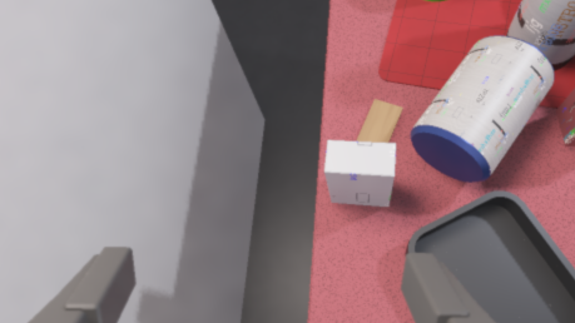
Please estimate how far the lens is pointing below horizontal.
66 deg
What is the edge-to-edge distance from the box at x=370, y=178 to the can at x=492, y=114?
29 mm
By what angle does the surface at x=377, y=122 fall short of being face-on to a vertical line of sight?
0 deg
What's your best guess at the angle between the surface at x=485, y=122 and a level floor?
18 deg
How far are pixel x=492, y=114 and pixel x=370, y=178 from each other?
109 mm
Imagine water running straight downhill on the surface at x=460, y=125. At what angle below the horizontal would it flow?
3 deg
